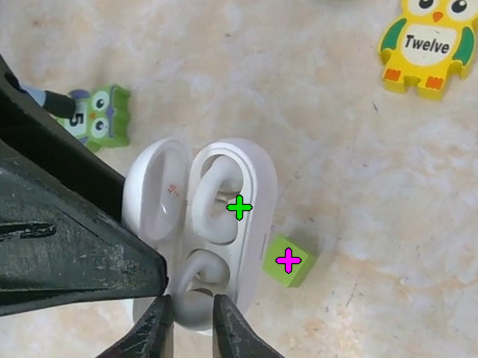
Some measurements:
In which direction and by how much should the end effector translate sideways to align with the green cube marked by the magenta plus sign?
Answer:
5.7 centimeters to the right
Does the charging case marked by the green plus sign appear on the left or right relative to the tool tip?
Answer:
right
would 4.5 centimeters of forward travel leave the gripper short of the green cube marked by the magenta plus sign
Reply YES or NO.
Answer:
YES
